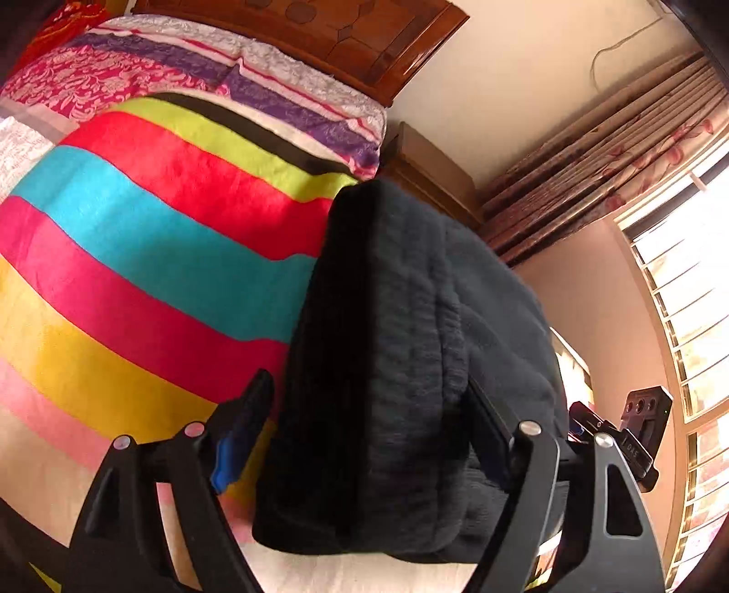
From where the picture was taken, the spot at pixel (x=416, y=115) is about 1080 mm away.
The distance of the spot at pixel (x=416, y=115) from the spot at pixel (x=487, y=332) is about 1276 mm.
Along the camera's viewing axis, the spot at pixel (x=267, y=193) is 207 mm out.
